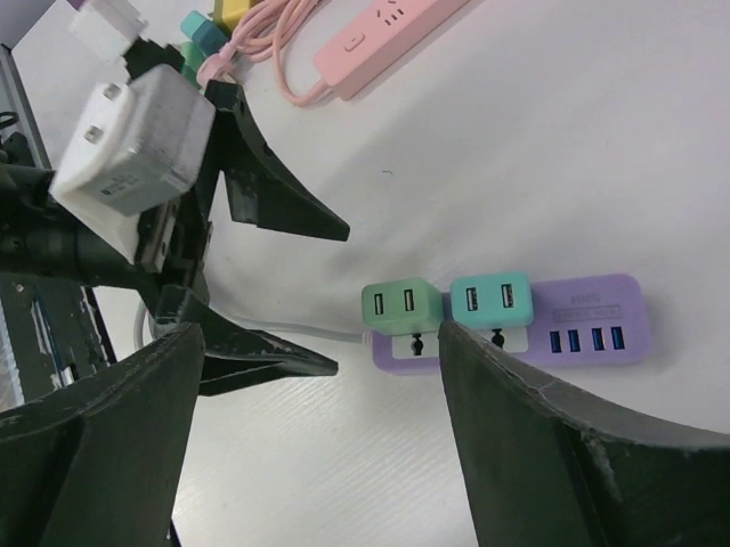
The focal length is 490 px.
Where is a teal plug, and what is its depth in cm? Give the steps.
Pixel: (402, 302)
Edges: (400, 280), (405, 334)
Span in pixels = sqrt((405 - 400)^2 + (334 - 280)^2) = 54 px
Actual span ≈ 3.2 cm
Distance = focal length * actual span / span in pixels = 490 * 3.2 / 54 = 29.0 cm
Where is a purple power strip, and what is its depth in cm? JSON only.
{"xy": [586, 331], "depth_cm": 27.3}
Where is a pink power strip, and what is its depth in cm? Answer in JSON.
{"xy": [388, 29], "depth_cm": 39.5}
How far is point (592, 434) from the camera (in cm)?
6.6
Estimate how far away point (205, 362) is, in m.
0.246
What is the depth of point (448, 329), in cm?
13.8
